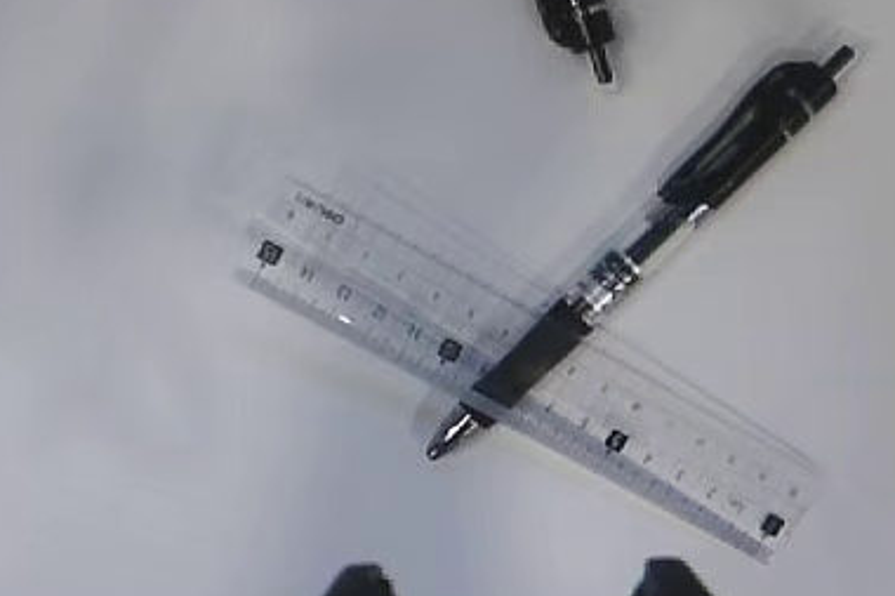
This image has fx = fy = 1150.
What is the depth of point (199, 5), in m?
0.289
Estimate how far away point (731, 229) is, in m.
0.298
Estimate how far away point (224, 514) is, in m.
0.307
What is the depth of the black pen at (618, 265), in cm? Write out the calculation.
True size ≈ 13.9 cm
Edge pixels: (428, 457), (821, 63)
Size in pixels = √((821 - 428)² + (457 - 63)²) = 556 px
Depth = focal length · true size / size in pixels = 1150 · 13.9 / 556 = 28.8 cm
